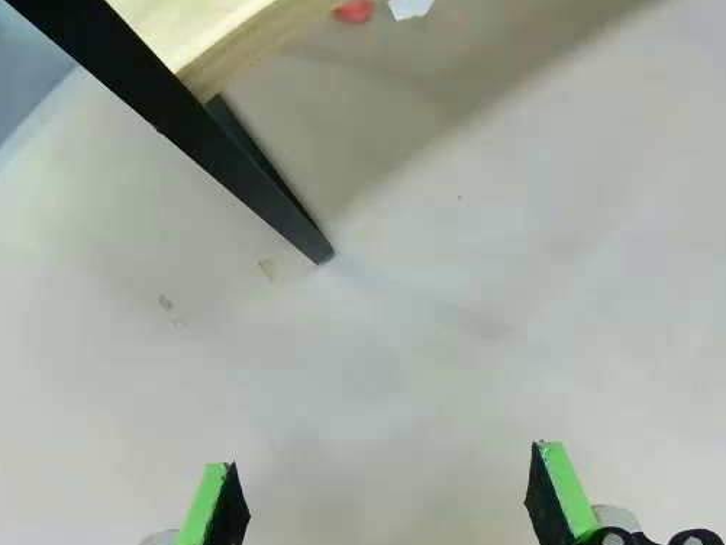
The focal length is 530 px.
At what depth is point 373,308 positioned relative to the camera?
0.807 ft

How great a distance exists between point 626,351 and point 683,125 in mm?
127

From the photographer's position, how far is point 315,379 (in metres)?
0.24

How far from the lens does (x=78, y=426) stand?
10.18 inches

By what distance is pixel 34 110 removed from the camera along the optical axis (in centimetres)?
146.8

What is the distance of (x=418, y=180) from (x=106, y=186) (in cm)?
18.2

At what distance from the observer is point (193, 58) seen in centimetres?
10.0

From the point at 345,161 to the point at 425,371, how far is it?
11.1 centimetres

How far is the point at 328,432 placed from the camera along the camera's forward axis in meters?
0.24

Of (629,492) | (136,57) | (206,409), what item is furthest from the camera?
(206,409)

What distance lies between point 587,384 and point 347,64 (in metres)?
0.21

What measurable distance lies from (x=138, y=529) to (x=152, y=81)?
0.24 m

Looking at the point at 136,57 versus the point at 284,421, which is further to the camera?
the point at 284,421

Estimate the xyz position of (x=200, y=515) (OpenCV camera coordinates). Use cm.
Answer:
(-3.7, 5.5, 10.7)

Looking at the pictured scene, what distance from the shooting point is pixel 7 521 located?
25.6 cm

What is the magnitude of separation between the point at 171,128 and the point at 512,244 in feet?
0.57

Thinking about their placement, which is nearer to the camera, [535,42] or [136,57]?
[136,57]

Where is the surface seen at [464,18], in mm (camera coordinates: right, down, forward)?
(57, -144, 270)

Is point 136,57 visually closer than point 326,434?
Yes

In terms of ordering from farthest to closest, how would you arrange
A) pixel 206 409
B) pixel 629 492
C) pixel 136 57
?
1. pixel 206 409
2. pixel 629 492
3. pixel 136 57

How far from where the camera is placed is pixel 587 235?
23.6cm

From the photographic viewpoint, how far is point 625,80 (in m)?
0.25

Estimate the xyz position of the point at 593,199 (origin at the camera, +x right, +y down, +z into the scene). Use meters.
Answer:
(0.112, -0.037, 0.239)
